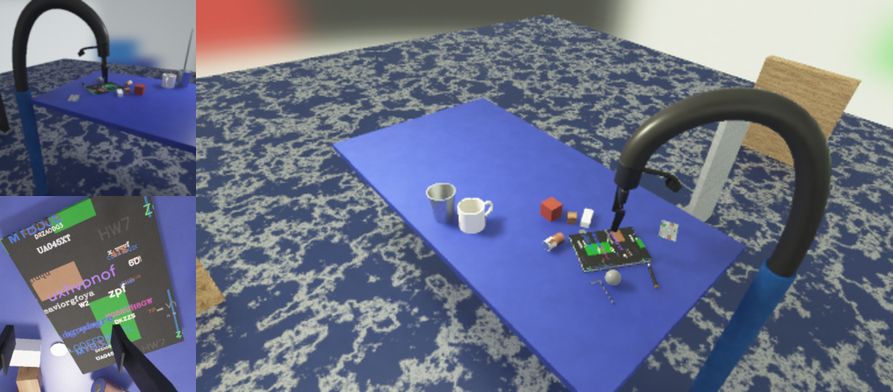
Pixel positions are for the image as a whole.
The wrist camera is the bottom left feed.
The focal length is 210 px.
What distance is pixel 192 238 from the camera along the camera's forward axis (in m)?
0.241

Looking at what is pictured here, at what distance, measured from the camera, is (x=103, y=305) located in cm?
25.4

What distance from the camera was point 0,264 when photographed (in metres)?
0.221

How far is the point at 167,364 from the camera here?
33.9cm

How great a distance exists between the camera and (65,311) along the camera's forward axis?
0.822 feet

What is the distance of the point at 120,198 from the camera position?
0.648 ft

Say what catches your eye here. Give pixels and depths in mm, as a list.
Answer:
- book [101,273]: 233 mm
- coin [58,349]: 290 mm
- block [22,351]: 259 mm

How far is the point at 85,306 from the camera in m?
0.251
